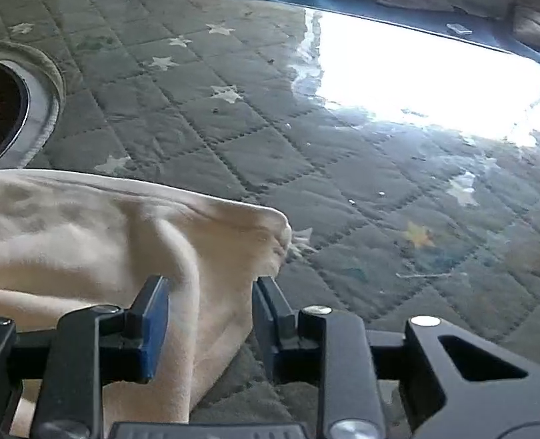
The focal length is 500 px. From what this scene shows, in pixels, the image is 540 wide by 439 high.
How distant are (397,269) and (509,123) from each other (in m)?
0.23

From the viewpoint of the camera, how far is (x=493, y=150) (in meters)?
0.38

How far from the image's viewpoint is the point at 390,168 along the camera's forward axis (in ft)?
1.13

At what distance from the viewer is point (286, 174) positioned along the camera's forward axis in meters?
0.33

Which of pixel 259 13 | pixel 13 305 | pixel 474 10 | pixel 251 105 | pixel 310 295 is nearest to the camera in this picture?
pixel 13 305

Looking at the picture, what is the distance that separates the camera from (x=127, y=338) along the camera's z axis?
98 mm

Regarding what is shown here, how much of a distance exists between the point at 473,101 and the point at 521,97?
70 mm

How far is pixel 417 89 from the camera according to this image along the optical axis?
0.43 meters

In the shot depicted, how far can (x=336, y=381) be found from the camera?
74 millimetres

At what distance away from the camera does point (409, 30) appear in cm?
52.8

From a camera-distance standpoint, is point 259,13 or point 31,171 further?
point 259,13

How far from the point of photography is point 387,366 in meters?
0.09

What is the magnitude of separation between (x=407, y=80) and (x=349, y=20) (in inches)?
5.20

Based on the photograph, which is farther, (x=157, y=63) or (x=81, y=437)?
(x=157, y=63)

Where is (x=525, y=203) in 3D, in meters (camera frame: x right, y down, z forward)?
(0.191, -0.007, 0.335)

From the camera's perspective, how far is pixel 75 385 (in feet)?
0.22

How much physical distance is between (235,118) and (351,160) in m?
0.09

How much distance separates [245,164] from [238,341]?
0.455 ft

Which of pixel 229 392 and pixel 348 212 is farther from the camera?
pixel 348 212

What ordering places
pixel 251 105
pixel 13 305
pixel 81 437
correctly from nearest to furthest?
1. pixel 81 437
2. pixel 13 305
3. pixel 251 105

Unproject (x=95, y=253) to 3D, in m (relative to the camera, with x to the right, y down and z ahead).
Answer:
(-0.091, 0.019, 0.250)

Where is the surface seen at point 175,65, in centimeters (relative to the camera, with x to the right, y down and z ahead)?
(-8.2, -13.5, 41.6)
